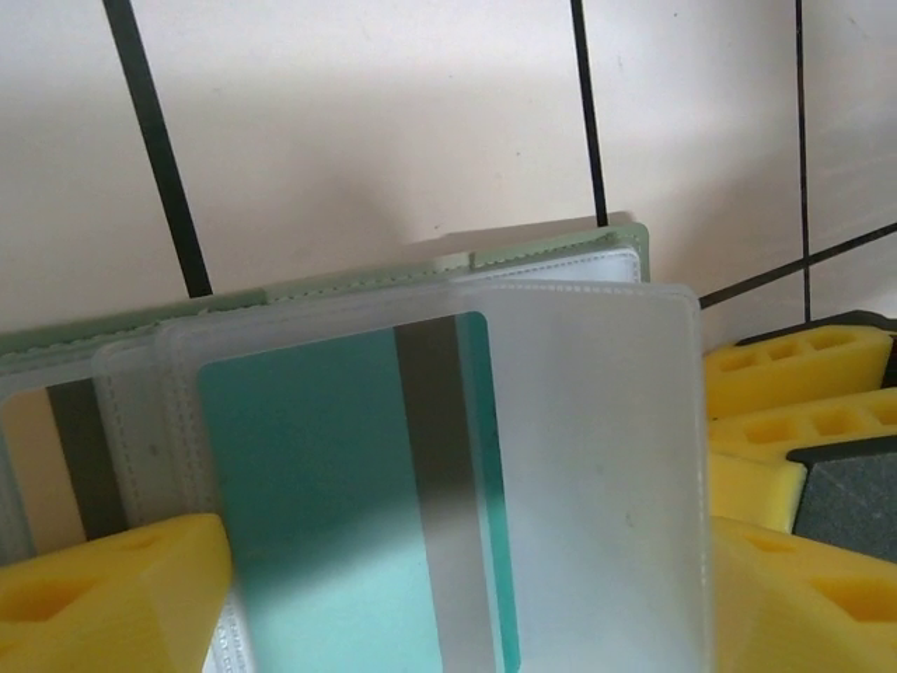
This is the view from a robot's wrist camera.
The left/right gap between the gripper fingers and the teal card at pixel x=323, y=506 measures 0.9in to the left.
Aligning the fingers with the tan card at pixel x=28, y=476, as seen in the wrist camera, takes a vertical move of 0.7in up.
Counting only the direction the gripper points, the teal card at pixel x=323, y=506 is ahead of the jaw tips by 0.3in.
The tan card at pixel x=28, y=476 is at a depth of 3.3in.
Taken left-right from the claw, the tan card at pixel x=28, y=476 is located 2.5in to the left.
